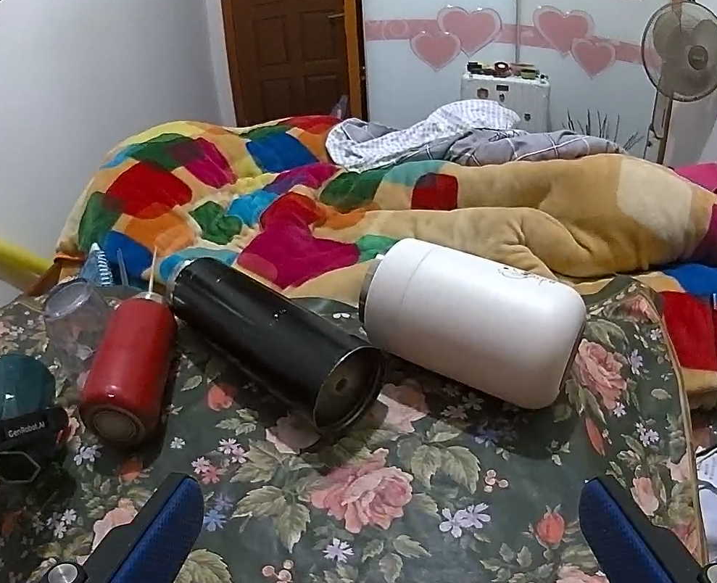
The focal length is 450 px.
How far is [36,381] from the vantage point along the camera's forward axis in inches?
11.57

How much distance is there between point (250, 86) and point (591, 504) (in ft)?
9.883

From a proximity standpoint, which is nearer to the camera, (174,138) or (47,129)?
(174,138)

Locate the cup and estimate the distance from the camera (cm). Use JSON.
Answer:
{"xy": [17, 391], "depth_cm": 27.0}

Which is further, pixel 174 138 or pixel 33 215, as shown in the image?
pixel 33 215

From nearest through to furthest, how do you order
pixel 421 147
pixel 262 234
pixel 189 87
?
1. pixel 262 234
2. pixel 421 147
3. pixel 189 87

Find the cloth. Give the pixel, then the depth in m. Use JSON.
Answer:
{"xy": [387, 572], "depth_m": 0.201}

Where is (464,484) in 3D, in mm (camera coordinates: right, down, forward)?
(62, 112, 240)

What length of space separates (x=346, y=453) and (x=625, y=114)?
7.255 ft

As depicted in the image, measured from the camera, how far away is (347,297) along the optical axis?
533mm

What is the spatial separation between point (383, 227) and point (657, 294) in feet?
1.344

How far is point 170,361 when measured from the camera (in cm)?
32.2

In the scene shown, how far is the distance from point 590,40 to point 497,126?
133.1 cm

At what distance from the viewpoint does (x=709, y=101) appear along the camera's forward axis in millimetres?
1358

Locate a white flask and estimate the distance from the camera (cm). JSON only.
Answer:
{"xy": [474, 320], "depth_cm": 25.6}

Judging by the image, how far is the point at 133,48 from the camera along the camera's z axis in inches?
69.58

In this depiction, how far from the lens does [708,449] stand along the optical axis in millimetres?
376

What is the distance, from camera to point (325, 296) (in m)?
0.533

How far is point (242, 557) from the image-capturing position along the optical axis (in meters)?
0.214

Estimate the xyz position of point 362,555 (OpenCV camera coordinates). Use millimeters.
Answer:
(1, 140, 211)
